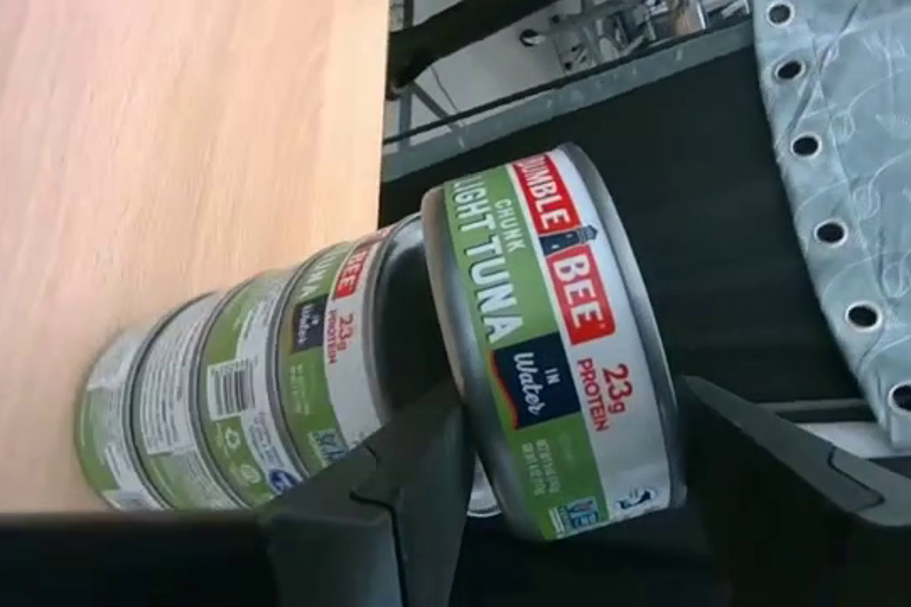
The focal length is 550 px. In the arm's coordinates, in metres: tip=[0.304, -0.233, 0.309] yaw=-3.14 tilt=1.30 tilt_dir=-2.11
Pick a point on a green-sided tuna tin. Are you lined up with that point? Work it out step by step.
Green-sided tuna tin: pixel (550, 338)
Spot straight below the gripper: (102, 503)
Error right in the image ≈ -0.023 m (measured parallel to the ground, though from here the point appears right of the landing spot)
Error up in the image ≈ 0.000 m
Image right, in the arm's axes = (cos(yaw), sin(yaw)) = (cos(-3.14), sin(-3.14)) = (-1.000, -0.002)
Image up, in the arm's axes = (-sin(yaw), cos(yaw)) = (0.002, -1.000)
Move = error right * image right + error up * image up = -0.023 * (-1.000, -0.002) + 0.000 * (0.002, -1.000) = (0.023, 0.000) m
Goal = tip + move = (0.304, -0.233) + (0.023, 0.000) = (0.327, -0.233) m
Length of the move = sqrt(0.023^2 + 0.000^2) = 0.023 m
Lined up (within 0.02 m)? 0.023 >= 0.02, so no
